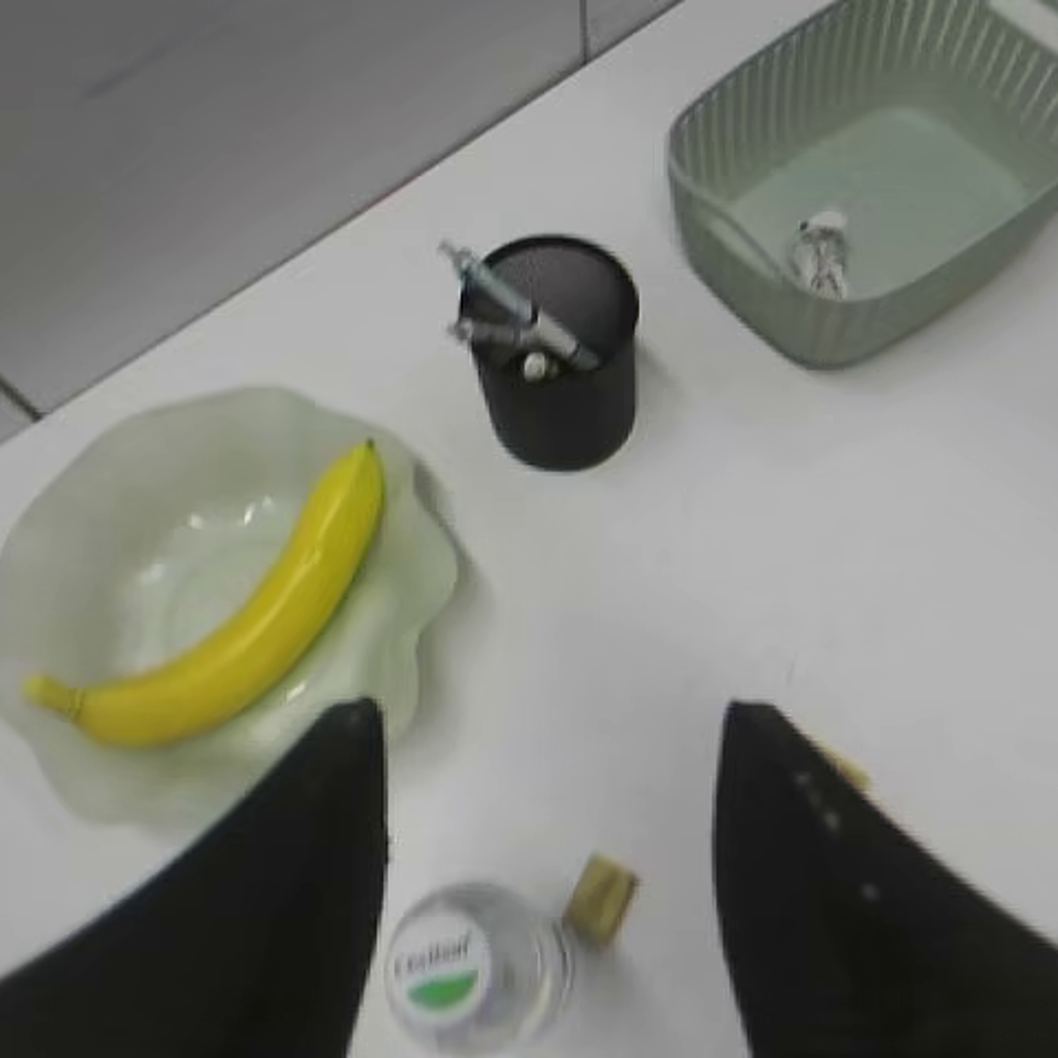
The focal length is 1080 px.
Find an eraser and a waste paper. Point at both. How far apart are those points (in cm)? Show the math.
Eraser: at (596, 891), depth ≈ 46.1 cm
Waste paper: at (825, 245), depth ≈ 57.1 cm
Offset in the image plane ≈ 32.4 cm
Depth offset = 57.1 - 46.1 = 11.0 cm
Straight-line distance = √(offset in the image plane² + depth offset²) = √(32.4² + 11.0²) = 34.2 cm
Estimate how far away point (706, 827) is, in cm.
48.1
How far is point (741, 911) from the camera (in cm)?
10.7
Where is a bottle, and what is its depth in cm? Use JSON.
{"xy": [452, 970], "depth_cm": 30.9}
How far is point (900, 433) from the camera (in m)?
0.55
